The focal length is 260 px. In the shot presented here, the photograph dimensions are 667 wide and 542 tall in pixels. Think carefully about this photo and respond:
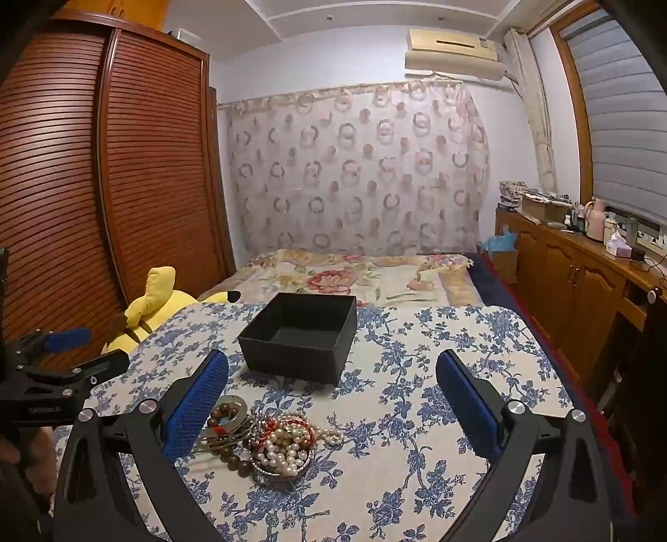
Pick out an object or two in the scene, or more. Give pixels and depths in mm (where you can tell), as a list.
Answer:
- small silver dish [271,475]: 168 mm
- red cord [275,425]

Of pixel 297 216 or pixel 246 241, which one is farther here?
pixel 246 241

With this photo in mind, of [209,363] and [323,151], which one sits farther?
[323,151]

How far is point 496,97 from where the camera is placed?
1469mm

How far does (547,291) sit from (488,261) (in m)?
0.462

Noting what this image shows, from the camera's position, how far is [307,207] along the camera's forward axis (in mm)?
2193

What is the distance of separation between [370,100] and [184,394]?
2.319m

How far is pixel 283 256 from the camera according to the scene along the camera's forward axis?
1.564 m

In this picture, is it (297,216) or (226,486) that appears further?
(297,216)

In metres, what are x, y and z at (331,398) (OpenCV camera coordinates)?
(-0.001, 0.134, 0.273)

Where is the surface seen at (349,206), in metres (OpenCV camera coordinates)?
(0.148, -0.645, 2.136)

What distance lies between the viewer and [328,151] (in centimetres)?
198.4

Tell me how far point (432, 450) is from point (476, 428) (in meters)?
0.175

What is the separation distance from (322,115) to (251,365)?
85.50 inches

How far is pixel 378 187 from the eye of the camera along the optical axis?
6.673ft

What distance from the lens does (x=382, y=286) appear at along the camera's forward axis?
1.198 metres

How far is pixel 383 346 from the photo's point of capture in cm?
35.2

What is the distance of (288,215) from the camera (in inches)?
88.58
